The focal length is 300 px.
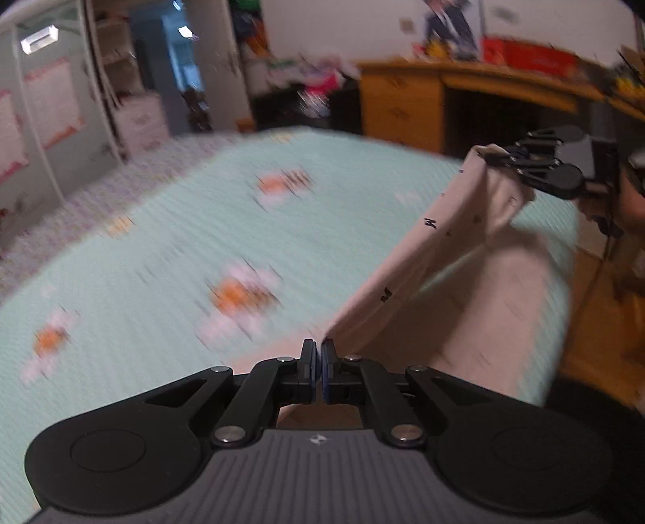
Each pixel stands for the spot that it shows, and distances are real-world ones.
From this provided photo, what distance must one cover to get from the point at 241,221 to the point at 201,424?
1.518 ft

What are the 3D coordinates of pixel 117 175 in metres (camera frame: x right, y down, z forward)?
(-0.862, -0.426, 1.034)

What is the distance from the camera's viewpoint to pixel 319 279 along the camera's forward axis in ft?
1.177

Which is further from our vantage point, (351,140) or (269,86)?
(269,86)

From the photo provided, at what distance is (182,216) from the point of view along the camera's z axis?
565mm

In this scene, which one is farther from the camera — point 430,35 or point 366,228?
point 430,35

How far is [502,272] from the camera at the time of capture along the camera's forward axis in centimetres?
30.5

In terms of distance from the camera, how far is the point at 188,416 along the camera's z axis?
2.38 inches

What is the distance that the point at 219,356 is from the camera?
0.291 meters

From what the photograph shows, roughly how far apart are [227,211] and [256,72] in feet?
7.330

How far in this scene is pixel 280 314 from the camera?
1.065 ft

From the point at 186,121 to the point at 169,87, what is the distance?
535 millimetres

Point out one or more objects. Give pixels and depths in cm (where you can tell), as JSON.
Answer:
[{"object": "wooden desk", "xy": [407, 101], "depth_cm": 108.2}, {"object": "mint green bed", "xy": [169, 250], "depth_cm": 47.2}, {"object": "pale pink garment", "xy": [452, 258]}]

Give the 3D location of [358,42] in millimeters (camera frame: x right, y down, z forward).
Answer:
(259, -1442, 1455)

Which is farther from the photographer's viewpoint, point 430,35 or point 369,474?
point 430,35

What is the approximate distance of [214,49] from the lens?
6.760 feet

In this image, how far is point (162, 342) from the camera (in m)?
0.316

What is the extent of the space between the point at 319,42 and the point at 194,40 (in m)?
1.566
